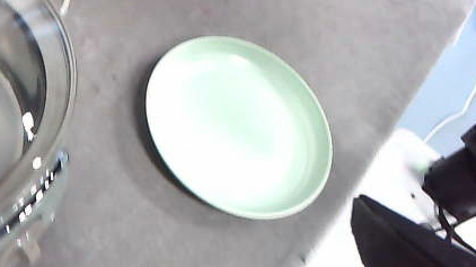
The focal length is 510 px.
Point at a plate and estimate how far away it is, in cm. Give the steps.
Pixel: (239, 127)
Endpoints: (166, 54), (312, 200)
Apparent span = √((312 − 166)² + (200 − 54)²) = 206 px
True span ≈ 20.8 cm
Distance = focal length × true span ÷ apparent span = 510 × 20.8 ÷ 206 = 51.5 cm
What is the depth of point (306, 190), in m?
0.518
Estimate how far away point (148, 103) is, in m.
0.497
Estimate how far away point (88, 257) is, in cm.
42.0
